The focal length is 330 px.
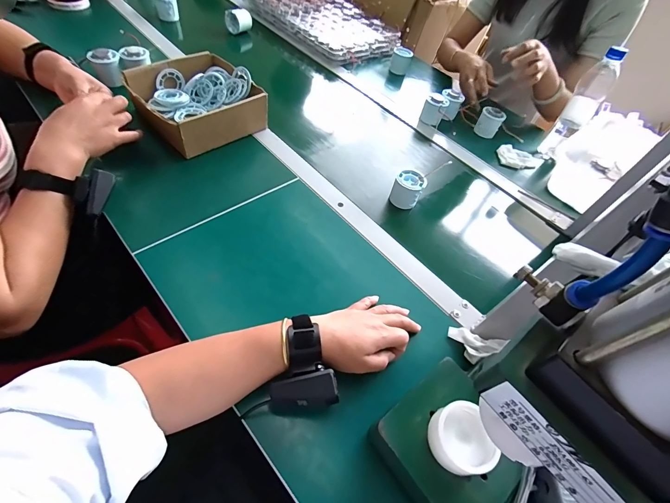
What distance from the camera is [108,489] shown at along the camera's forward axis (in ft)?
0.805

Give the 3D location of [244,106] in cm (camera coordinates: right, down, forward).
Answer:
(-16.8, -26.9, 60.6)

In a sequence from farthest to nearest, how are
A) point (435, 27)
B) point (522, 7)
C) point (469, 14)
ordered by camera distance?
point (435, 27), point (469, 14), point (522, 7)

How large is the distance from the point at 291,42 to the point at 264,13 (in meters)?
0.141

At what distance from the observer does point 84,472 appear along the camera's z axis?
22.5 centimetres

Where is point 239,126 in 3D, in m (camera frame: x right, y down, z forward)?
(-0.181, -0.237, 0.621)

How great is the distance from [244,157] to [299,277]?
30.5 cm

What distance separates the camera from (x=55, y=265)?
44.0 cm

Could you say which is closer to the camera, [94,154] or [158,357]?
[158,357]

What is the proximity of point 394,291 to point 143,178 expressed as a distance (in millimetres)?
472

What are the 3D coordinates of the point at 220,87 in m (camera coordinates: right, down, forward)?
(-0.239, -0.341, 0.680)

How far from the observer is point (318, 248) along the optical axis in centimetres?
52.2

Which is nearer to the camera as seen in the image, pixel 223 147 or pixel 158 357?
pixel 158 357

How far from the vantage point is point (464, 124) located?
847 millimetres

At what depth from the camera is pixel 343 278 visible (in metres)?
0.498

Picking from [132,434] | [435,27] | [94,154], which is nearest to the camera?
[132,434]

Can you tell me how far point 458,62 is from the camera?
911 millimetres

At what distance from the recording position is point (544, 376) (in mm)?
171

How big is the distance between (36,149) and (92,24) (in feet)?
2.814

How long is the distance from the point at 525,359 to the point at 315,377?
0.711ft

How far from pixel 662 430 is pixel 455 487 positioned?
0.233 meters

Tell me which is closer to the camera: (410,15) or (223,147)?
(223,147)

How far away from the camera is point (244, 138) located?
64.5 cm
